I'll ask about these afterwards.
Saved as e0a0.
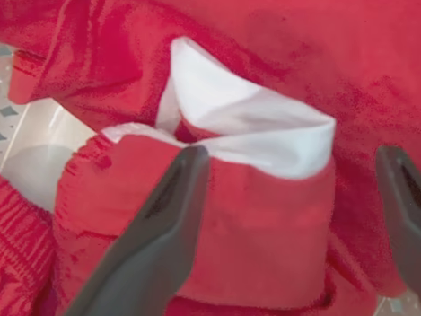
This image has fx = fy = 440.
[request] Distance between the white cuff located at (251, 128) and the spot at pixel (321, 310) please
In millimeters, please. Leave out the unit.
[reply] 60
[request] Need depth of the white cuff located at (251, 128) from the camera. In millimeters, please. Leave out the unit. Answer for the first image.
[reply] 124
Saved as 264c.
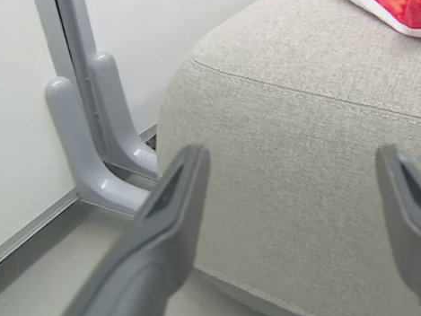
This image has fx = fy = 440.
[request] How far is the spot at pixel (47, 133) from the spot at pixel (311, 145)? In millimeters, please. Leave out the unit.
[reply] 406
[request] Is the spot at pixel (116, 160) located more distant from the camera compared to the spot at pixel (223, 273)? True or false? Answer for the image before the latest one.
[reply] true
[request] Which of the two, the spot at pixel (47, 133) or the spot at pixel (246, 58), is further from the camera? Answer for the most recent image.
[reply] spot at pixel (47, 133)
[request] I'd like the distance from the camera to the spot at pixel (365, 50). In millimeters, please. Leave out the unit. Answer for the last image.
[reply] 323
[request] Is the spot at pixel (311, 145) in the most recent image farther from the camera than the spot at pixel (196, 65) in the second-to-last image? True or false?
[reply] true
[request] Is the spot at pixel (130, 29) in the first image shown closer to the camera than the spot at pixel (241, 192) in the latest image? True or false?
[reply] true
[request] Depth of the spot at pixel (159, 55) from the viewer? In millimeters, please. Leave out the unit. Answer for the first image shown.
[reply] 147
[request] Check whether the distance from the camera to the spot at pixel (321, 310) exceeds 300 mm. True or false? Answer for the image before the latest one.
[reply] false
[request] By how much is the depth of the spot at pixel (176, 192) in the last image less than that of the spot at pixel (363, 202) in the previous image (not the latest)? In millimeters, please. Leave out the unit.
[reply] 40
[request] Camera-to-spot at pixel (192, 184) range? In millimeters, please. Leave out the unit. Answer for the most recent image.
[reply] 95
